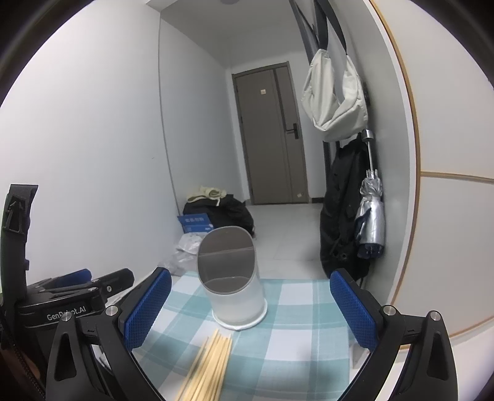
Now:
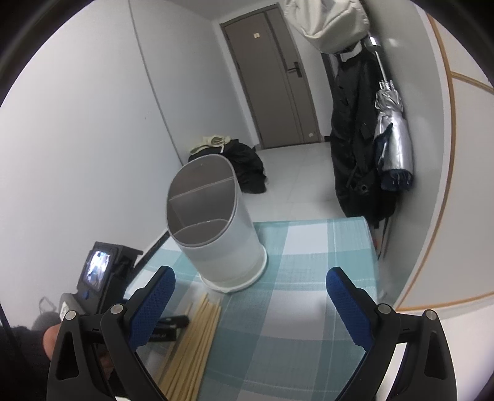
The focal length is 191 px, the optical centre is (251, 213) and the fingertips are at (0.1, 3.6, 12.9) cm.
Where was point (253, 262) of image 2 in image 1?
[258, 308]
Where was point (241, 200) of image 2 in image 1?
[257, 264]
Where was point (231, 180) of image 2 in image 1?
[252, 250]
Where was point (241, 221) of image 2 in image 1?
[257, 280]
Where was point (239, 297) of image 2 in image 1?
[246, 333]
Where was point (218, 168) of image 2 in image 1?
[240, 238]
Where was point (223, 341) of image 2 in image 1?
[236, 364]
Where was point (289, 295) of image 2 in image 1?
[285, 332]
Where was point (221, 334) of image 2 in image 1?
[234, 360]
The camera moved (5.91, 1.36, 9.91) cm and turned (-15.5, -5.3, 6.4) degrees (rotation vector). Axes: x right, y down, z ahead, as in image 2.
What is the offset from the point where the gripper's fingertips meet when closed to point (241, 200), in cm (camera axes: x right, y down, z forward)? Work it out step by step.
Match in image 1: (257, 264)
Lens distortion: small
Without the rotation = (257, 264) rotated by (15.5, 5.3, -6.4) degrees = (277, 209)
Shift in x = 277 - 241 = 36 px
Pixels from centre = 277 - 251 = 26 px
Depth = (focal length × move right - pixels from centre × move ahead) / shift = (191 × 5.91 - 26 × 9.91) / 36 = (1128.81 - 257.66) / 36 = 871.15 / 36 = 24.2 cm
Right of the camera = (x - centre x) × depth / focal length = (241 - 251) × 24.2 / 191 = -1.3 cm
Down from the camera = (y - centre y) × depth / focal length = (200 - 213) × 24.2 / 191 = -1.6 cm
From the fingertips = (right, down, depth) - fingertips = (-1.3, -1.6, 24.2) - (0.1, 3.6, 12.9) = (-1.4, -5.2, 11.3) cm
Between the fingers? no
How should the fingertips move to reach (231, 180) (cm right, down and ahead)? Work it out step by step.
Match in image 1: (252, 250)
Lens distortion: small
Without the rotation = (252, 250) rotated by (15.5, 5.3, -6.4) degrees = (271, 197)
Shift in x = 271 - 231 = 40 px
Pixels from centre = 271 - 251 = 20 px
Depth = (focal length × move right - pixels from centre × move ahead) / shift = (191 × 5.91 - 20 × 9.91) / 40 = (1128.81 - 198.2) / 40 = 930.61 / 40 = 23.3 cm
Right of the camera = (x - centre x) × depth / focal length = (231 - 251) × 23.3 / 191 = -2.4 cm
Down from the camera = (y - centre y) × depth / focal length = (180 - 213) × 23.3 / 191 = -4.0 cm
From the fingertips = (right, down, depth) - fingertips = (-2.4, -4.0, 23.3) - (0.1, 3.6, 12.9) = (-2.5, -7.6, 10.4) cm
Between the fingers? no
